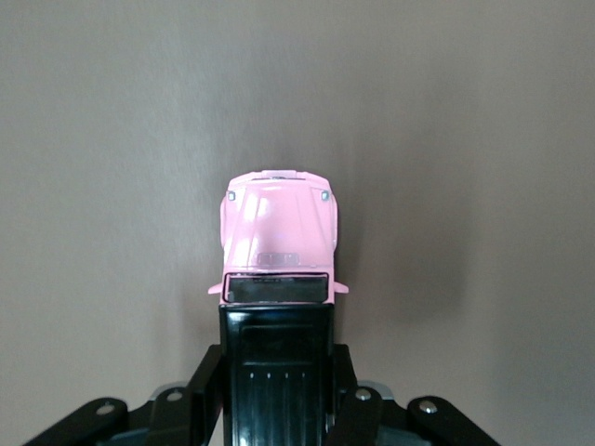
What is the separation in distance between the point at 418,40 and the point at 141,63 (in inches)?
4.96

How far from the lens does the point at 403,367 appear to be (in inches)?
7.10

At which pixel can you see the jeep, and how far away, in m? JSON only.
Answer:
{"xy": [280, 232], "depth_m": 0.152}

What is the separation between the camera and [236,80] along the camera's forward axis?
0.530 ft

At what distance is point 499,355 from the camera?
18.3 centimetres

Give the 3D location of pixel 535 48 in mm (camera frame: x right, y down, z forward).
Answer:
(111, -85, 169)

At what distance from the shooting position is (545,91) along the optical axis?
0.172 metres

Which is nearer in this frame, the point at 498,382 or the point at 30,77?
the point at 30,77

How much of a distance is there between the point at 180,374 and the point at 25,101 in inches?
5.60

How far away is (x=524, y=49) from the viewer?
0.554ft

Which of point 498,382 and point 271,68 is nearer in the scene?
point 271,68

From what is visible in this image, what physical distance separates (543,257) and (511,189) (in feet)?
0.128

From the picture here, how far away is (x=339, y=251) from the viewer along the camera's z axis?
0.567ft

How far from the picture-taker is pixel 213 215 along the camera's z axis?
0.547 feet

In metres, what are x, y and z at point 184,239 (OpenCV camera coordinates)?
(-0.054, 0.006, 0.167)

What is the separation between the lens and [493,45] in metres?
0.168

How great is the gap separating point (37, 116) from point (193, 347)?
0.126 meters

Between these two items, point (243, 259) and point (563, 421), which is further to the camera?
point (563, 421)
